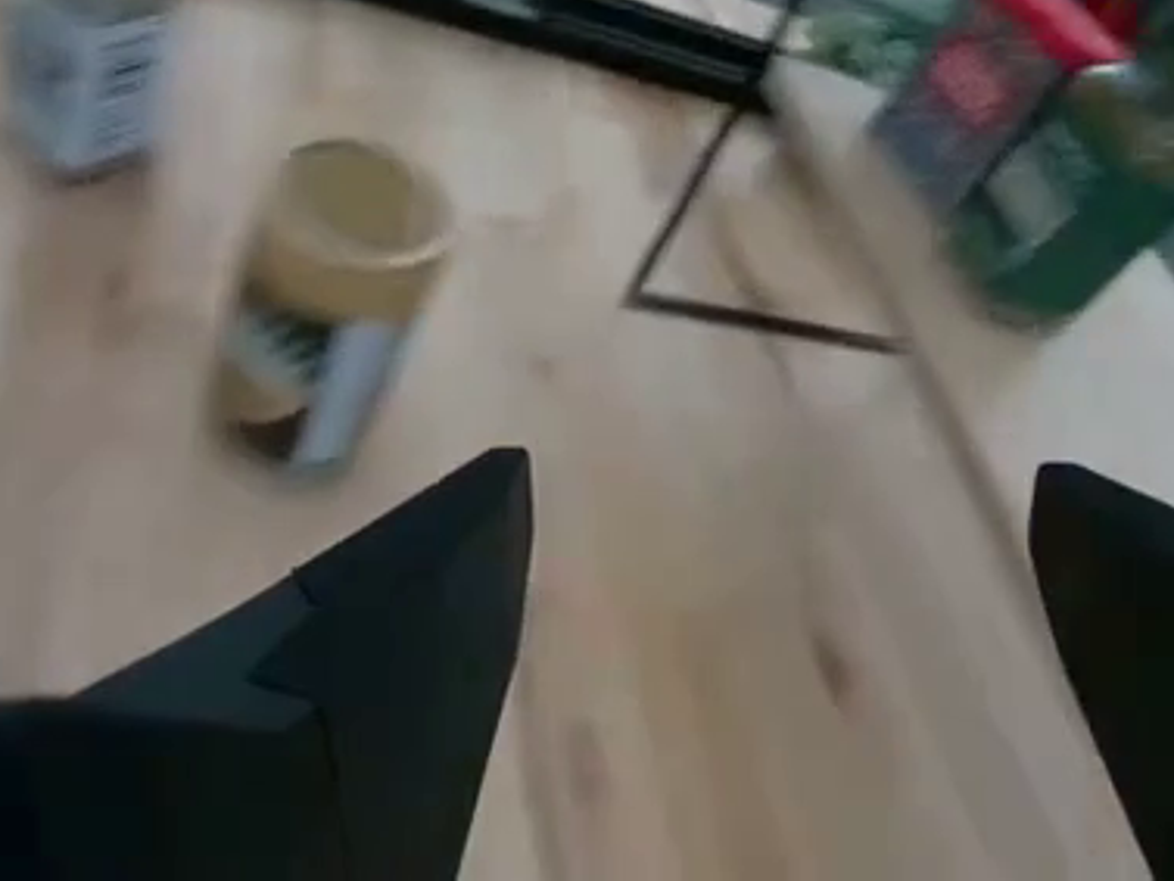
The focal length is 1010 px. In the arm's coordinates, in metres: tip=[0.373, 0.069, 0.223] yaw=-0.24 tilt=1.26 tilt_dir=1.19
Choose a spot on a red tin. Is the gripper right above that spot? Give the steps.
Red tin: at (957, 73)
Spot straight below the gripper: below the image
Gap right in the image ≈ 0.117 m
Gap up in the image ≈ 0.281 m
Image right, in the arm's axes = (cos(yaw), sin(yaw)) = (cos(-0.24), sin(-0.24)) = (0.971, -0.238)
Image up, in the arm's axes = (-sin(yaw), cos(yaw)) = (0.238, 0.971)
Move = gap right × image right + gap up × image up = 0.117 × (0.971, -0.238) + 0.281 × (0.238, 0.971) = (0.180, 0.245) m
New position = tip + move = (0.373, 0.069) + (0.180, 0.245) = (0.553, 0.314) m
Length of the move = √(0.180² + 0.245²) = 0.304 m
Lined up (within 0.02 m)? 0.304 ≥ 0.02, so no
